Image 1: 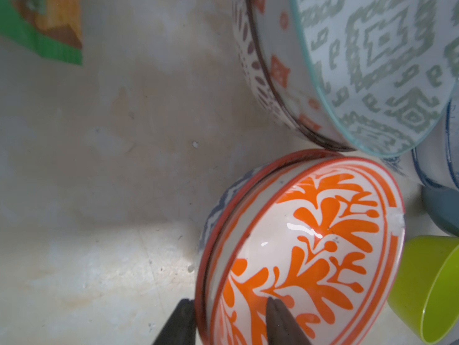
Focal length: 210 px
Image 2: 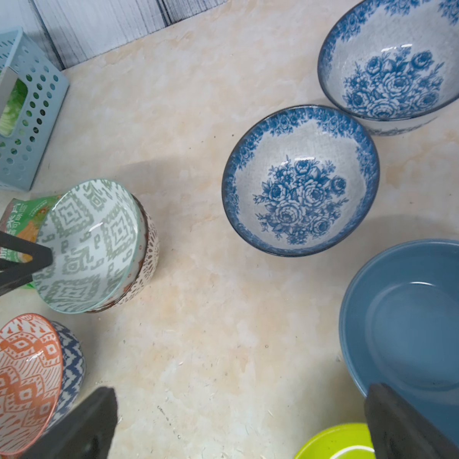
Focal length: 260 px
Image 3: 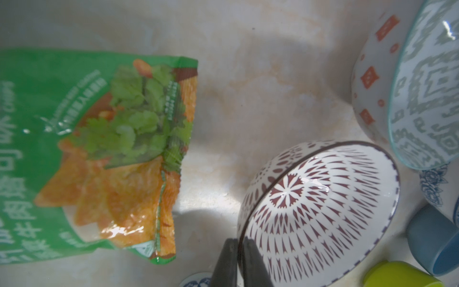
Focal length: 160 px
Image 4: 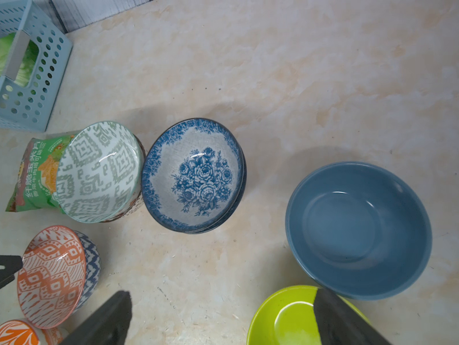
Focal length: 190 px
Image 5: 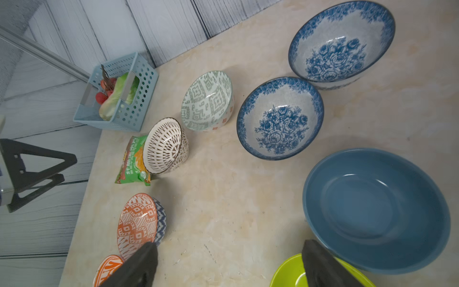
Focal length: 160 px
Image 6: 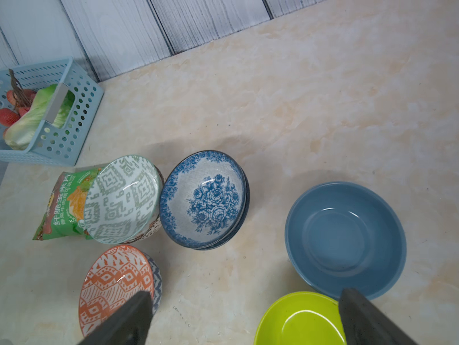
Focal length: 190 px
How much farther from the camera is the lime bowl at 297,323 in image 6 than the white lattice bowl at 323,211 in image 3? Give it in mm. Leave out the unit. 82
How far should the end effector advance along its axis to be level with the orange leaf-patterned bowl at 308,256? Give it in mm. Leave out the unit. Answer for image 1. 47
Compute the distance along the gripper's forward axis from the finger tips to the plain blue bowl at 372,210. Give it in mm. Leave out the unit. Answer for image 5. 77
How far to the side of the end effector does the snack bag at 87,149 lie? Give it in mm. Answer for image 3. left: 65
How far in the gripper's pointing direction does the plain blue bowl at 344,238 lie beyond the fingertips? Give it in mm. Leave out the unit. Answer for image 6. 117
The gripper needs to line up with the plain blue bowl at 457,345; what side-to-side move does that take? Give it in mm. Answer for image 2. right: 152
